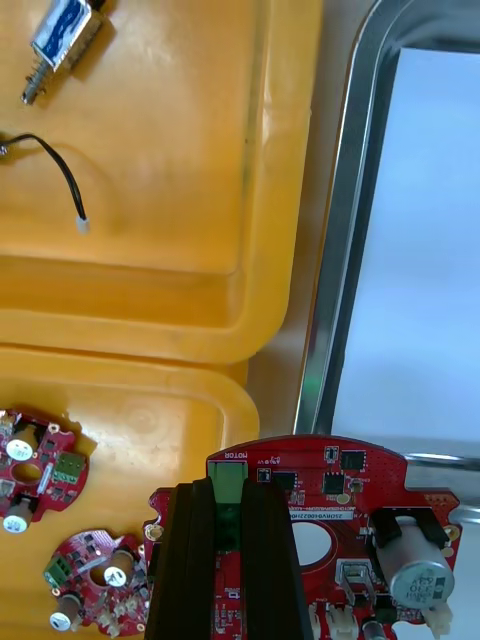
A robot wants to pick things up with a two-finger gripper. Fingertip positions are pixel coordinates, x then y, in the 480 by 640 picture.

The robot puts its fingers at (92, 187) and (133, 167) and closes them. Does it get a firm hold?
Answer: No

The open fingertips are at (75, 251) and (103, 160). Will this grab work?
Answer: No

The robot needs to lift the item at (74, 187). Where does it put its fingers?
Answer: [[63, 201], [104, 187]]

